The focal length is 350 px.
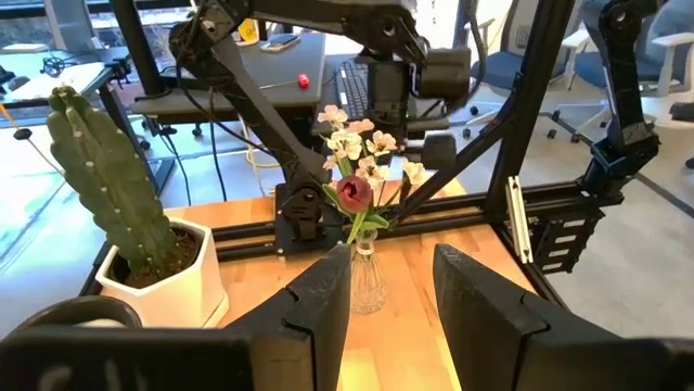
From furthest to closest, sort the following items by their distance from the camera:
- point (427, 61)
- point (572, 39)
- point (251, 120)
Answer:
1. point (572, 39)
2. point (251, 120)
3. point (427, 61)

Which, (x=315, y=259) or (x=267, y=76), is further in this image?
(x=267, y=76)

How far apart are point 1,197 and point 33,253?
0.78 meters

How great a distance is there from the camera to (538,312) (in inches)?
2.51

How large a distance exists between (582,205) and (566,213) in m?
0.04

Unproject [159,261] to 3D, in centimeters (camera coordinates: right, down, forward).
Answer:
(-24.5, 8.0, 45.0)

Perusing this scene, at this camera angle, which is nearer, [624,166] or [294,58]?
[624,166]

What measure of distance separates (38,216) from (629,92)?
2869 millimetres

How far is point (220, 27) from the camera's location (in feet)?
1.41

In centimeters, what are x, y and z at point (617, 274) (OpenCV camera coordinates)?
(129.4, 36.2, 168.0)

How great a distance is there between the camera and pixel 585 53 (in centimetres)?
265.5

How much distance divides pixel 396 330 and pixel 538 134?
9.174 feet

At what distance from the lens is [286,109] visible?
2.900 ft

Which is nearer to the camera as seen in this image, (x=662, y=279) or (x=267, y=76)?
(x=267, y=76)

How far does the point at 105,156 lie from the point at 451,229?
0.58 metres

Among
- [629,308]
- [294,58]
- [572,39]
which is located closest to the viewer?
[294,58]

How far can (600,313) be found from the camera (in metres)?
1.51

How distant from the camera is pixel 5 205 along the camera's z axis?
87.70 inches

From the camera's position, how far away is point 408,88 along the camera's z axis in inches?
18.45

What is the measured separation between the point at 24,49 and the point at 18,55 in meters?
0.08

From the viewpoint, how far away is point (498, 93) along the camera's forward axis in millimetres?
3187

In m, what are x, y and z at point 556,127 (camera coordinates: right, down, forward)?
(1.717, -0.595, 2.893)

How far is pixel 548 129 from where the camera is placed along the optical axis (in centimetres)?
286.2
